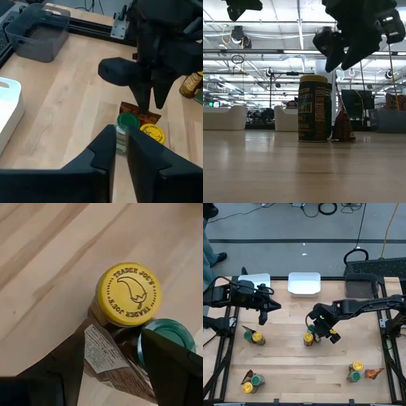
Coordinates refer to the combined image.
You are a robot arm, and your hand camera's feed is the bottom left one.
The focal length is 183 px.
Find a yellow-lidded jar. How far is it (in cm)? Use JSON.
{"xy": [128, 292], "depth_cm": 13.5}
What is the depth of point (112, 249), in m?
0.258
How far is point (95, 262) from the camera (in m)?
0.252
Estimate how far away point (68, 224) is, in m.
0.260
